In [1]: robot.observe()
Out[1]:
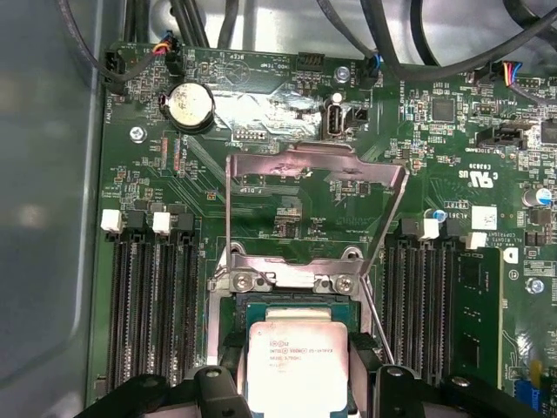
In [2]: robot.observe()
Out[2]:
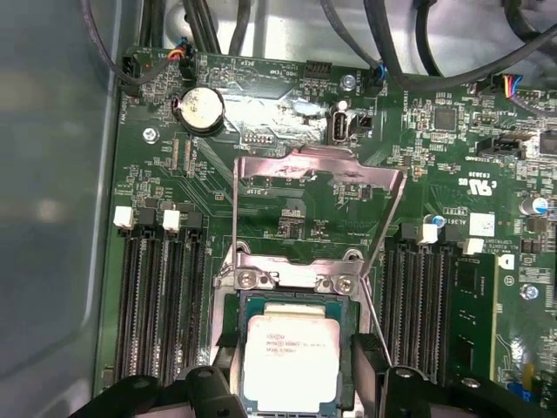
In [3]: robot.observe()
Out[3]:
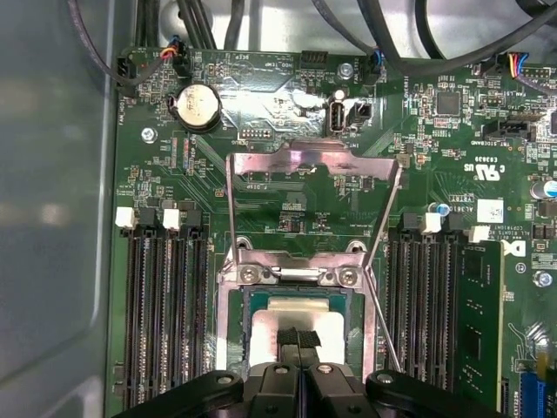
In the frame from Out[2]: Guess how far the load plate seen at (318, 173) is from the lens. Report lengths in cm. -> Roughly 17.3 centimeters
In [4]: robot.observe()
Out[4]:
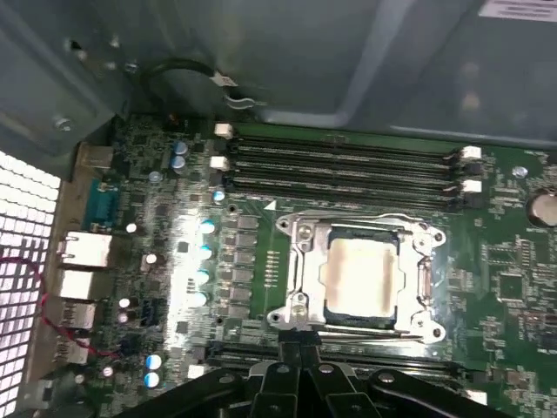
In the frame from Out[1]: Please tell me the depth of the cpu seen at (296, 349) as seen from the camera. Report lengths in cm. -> Roughly 14.3 centimeters
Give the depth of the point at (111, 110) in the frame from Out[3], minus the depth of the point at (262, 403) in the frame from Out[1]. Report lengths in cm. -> 2.7 centimeters
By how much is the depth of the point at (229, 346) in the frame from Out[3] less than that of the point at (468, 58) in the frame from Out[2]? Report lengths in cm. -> 3.1 centimeters
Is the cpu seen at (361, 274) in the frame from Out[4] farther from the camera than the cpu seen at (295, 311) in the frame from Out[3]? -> Yep
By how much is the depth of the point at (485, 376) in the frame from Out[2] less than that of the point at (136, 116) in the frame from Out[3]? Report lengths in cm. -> 2.8 centimeters
